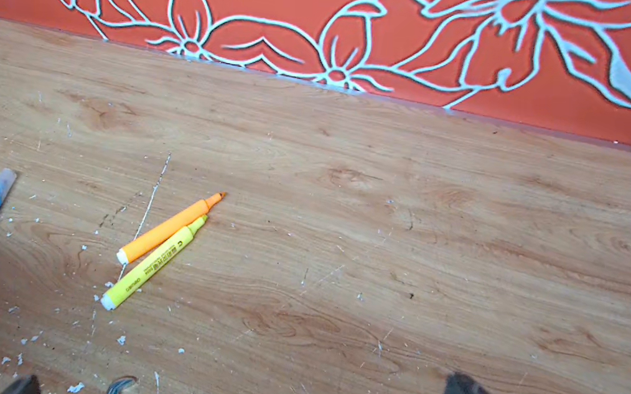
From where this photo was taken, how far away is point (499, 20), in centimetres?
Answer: 54.0 centimetres, roughly.
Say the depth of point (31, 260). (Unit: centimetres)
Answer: It's roughly 35.9 centimetres from the lens.
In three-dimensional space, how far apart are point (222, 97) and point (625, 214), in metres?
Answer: Straight line: 0.474 metres.
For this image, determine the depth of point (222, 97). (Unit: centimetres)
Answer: Roughly 55.4 centimetres.
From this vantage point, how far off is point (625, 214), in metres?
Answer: I'd say 0.514 metres.
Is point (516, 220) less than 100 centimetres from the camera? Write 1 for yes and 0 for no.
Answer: 1
